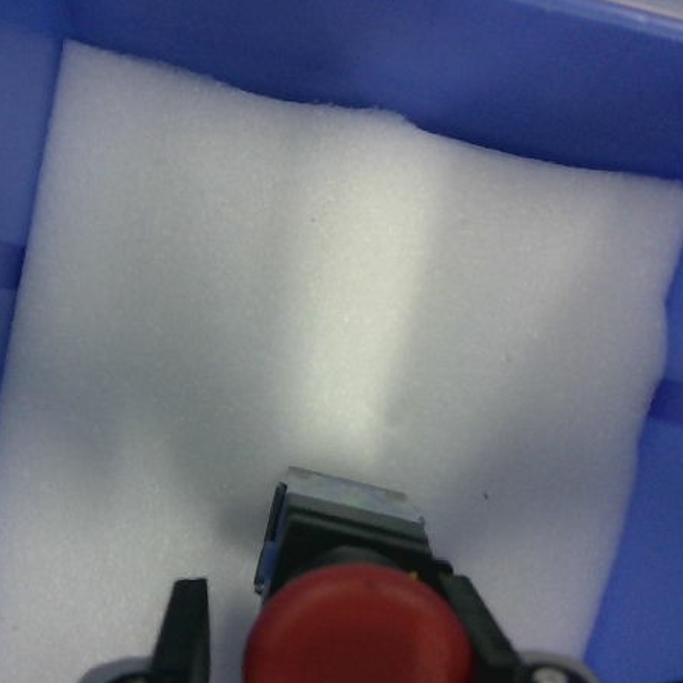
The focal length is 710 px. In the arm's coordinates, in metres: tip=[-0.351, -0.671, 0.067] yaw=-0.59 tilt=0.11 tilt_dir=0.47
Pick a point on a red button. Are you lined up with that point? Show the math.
Red button: at (358, 646)
Spot straight below the gripper: (319, 616)
Gap right in the image ≈ 0.004 m
Gap up in the image ≈ 0.006 m, after correcting for the viewing angle (in raw pixels, the point is below the landing spot)
Image right, in the arm's axes = (cos(yaw), sin(yaw)) = (cos(-0.59), sin(-0.59)) = (0.831, -0.556)
Image up, in the arm's axes = (-sin(yaw), cos(yaw)) = (0.556, 0.831)
Move = gap right × image right + gap up × image up = 0.004 × (0.831, -0.556) + 0.006 × (0.556, 0.831) = (0.007, 0.003) m
New position = tip + move = (-0.351, -0.671) + (0.007, 0.003) = (-0.344, -0.668) m
Length of the move = √(0.007² + 0.003²) = 0.008 m
Lined up (within 0.02 m)? 0.008 < 0.02, so yes
